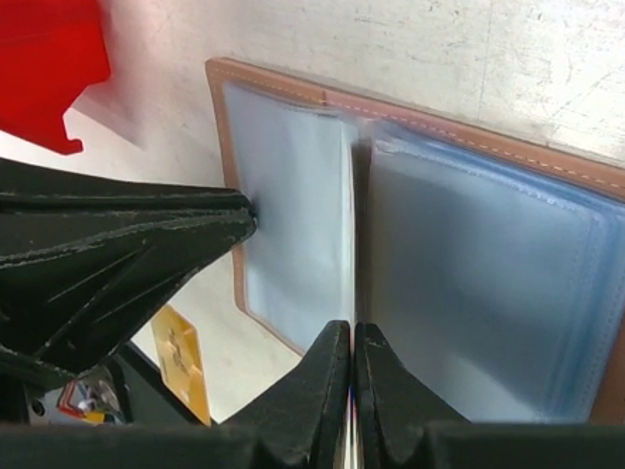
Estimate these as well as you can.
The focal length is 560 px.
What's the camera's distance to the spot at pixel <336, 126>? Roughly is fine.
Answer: 6 inches
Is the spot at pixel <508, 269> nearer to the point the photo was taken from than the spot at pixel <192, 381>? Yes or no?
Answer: Yes
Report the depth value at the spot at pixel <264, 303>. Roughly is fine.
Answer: 9 inches
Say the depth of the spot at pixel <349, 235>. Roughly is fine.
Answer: 7 inches
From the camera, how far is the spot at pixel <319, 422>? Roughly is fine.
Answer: 3 inches
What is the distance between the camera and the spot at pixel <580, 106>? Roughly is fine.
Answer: 4 inches
